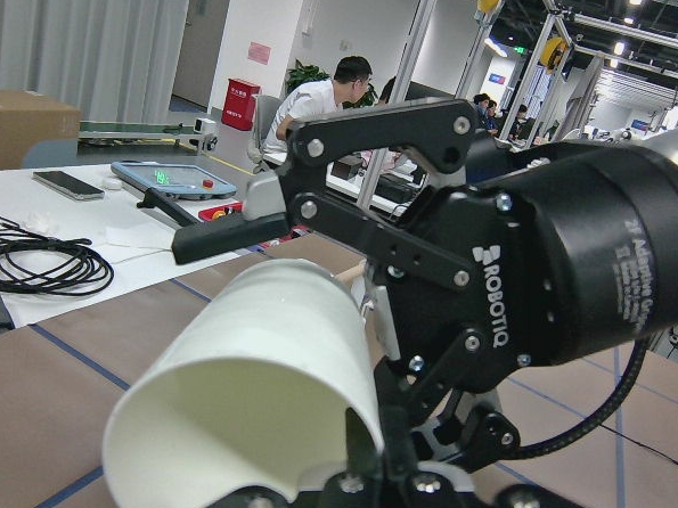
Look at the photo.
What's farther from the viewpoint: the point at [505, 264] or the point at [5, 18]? The point at [5, 18]
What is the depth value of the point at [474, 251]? 18.4 cm
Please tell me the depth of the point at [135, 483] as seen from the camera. 15.6 cm
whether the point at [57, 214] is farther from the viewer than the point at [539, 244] Yes
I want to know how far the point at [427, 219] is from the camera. 18.3 cm
